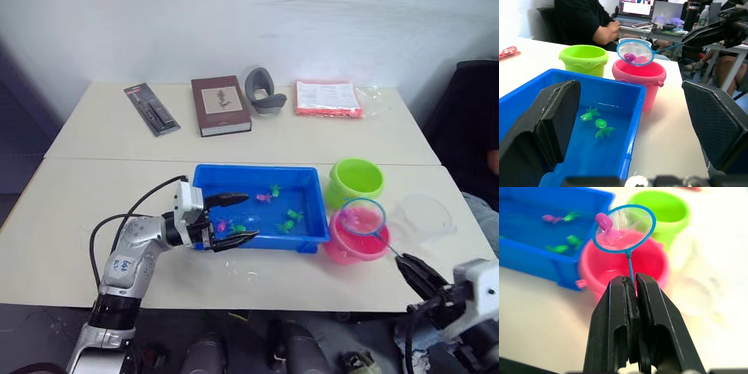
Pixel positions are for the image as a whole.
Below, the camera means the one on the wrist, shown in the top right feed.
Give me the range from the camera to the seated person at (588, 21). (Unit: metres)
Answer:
0.907 m.
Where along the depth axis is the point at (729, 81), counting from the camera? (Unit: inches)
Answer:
43.3 in.
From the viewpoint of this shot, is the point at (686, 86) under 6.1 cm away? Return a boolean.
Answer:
False
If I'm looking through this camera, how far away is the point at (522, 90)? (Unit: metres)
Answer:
0.238 m.
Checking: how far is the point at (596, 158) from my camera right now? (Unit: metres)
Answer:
0.219 m.
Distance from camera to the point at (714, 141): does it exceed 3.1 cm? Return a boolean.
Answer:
True
